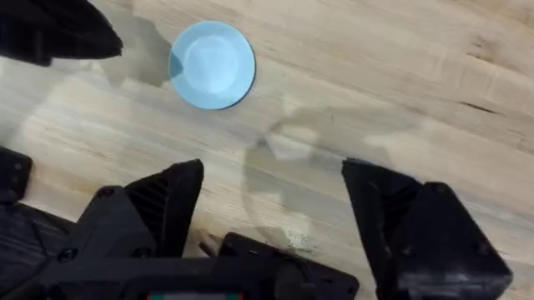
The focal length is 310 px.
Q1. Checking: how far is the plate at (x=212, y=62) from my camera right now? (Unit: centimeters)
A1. 40.6

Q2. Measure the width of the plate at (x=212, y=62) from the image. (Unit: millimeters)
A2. 114

